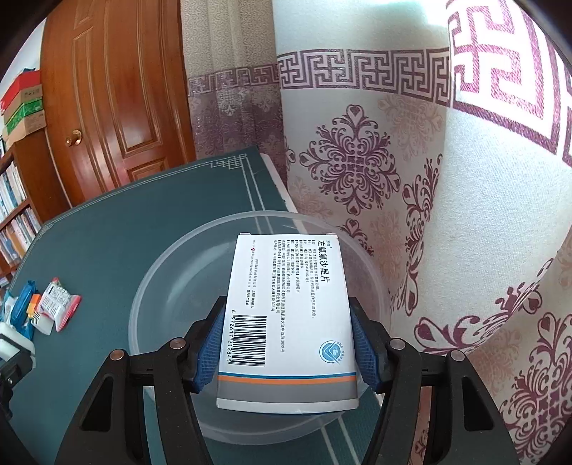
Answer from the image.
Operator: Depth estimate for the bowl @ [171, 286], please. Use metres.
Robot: I'd estimate 0.204 metres.
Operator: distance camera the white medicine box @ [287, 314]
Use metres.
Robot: About 0.102 metres.
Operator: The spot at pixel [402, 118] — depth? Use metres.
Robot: Depth: 0.165 metres.
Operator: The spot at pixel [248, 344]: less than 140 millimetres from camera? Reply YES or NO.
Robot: YES
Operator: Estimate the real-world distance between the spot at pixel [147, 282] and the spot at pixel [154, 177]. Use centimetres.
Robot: Roughly 37.7 centimetres.
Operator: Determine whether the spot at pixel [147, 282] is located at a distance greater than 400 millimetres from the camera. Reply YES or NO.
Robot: NO
